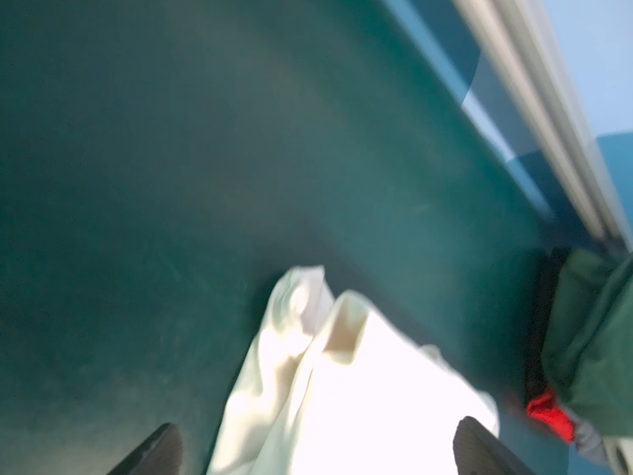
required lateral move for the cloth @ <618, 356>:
right
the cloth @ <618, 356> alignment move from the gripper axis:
right: 14.4 inches; down: 6.3 inches
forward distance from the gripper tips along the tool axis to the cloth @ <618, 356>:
7.2 inches
